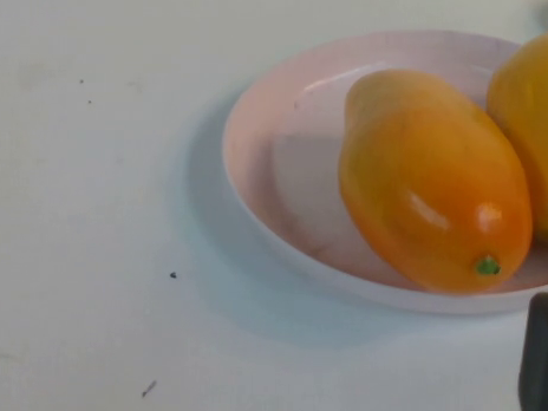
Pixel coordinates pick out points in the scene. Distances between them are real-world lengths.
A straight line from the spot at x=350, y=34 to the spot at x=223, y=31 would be 7 centimetres long.
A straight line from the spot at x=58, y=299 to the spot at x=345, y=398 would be 12 centimetres long.
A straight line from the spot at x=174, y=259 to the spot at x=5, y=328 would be 7 centimetres long.
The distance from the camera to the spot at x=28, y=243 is 30 centimetres.
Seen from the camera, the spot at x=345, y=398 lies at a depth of 24 centimetres.
